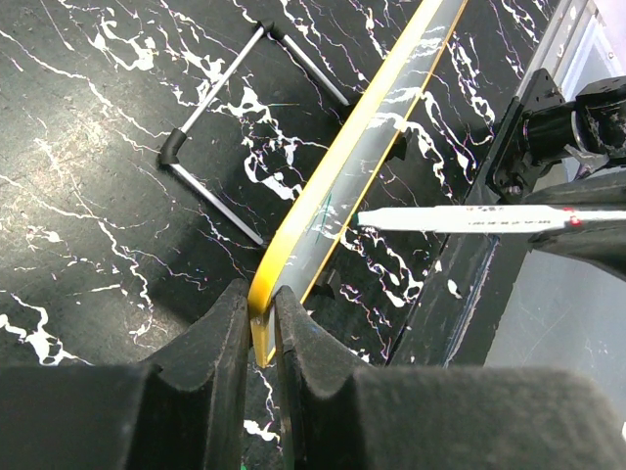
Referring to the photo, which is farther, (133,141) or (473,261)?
(473,261)

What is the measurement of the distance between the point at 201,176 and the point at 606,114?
1.327ft

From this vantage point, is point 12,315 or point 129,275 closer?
point 12,315

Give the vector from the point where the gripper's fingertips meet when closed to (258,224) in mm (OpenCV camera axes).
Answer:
(-24, -27, 176)

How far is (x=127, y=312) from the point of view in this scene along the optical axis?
263mm

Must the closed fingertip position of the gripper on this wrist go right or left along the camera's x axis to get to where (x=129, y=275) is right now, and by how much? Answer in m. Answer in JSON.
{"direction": "left", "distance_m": 0.101}

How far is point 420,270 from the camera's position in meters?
0.427

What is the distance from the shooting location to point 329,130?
1.216 feet

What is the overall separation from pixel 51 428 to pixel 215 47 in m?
0.328

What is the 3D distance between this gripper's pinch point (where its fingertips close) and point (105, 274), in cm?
15.8

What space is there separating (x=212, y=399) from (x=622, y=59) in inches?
34.40

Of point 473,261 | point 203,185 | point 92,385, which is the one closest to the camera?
point 92,385

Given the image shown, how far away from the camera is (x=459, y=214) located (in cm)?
16.2

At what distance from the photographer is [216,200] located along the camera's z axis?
0.302 m

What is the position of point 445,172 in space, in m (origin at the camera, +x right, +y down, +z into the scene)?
(0.137, -0.065, 0.458)

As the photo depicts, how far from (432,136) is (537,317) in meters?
0.267

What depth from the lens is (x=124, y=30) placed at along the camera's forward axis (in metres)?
0.273

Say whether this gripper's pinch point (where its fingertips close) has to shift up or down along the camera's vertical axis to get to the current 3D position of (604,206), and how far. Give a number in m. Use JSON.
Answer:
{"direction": "up", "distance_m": 0.030}

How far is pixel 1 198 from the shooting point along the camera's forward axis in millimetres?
226

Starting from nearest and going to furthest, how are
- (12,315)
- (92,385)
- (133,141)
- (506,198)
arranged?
(92,385) → (12,315) → (133,141) → (506,198)

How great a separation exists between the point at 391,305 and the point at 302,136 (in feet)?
0.573

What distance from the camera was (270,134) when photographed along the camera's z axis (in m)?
0.336

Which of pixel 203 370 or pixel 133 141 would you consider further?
pixel 133 141

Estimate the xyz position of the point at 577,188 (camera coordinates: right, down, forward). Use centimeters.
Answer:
(9.7, -1.7, 16.6)

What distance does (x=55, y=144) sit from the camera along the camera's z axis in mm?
244

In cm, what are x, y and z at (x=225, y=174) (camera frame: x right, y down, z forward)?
(-6.5, -4.5, 31.0)

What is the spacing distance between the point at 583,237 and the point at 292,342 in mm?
126
